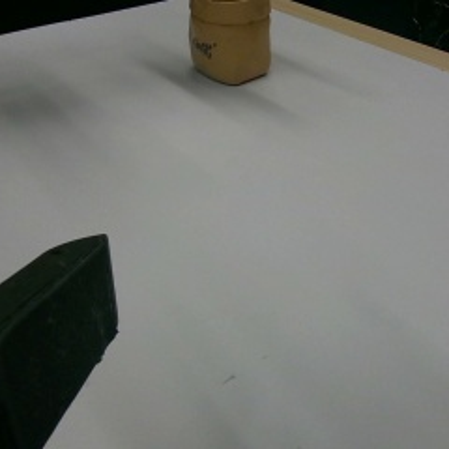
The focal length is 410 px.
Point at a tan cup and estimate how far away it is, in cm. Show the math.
Location: (229, 27)
Edge pixels: (189, 42), (268, 42)
Size in the image = 268 - 189 = 79 px
True size ≈ 7.6 cm
Depth = focal length · true size / size in the image = 410 · 7.6 / 79 = 39.4 cm
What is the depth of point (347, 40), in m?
0.490
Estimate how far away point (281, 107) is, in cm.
36.6
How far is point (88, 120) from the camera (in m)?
0.348
